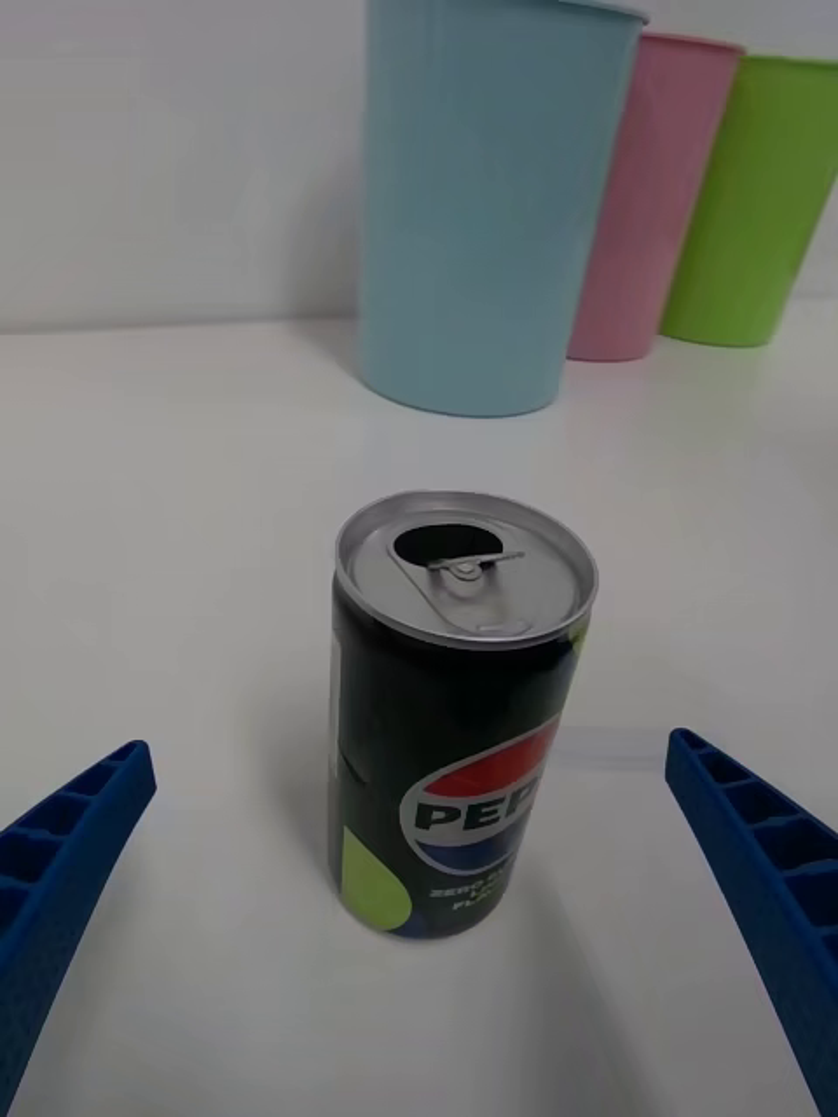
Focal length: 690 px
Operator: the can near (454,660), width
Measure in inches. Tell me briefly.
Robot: The can near (454,660) has a width of 1.9 inches.
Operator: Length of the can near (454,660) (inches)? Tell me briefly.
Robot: Based on the photo, the length of the can near (454,660) is estimated at 4.3 inches.
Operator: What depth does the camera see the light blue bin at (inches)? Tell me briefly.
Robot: The estimated depth of the light blue bin from the camera is 14.6 inches.
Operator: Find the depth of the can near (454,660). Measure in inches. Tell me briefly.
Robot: The z-distance from the camera to the can near (454,660) is 4.7 inches.
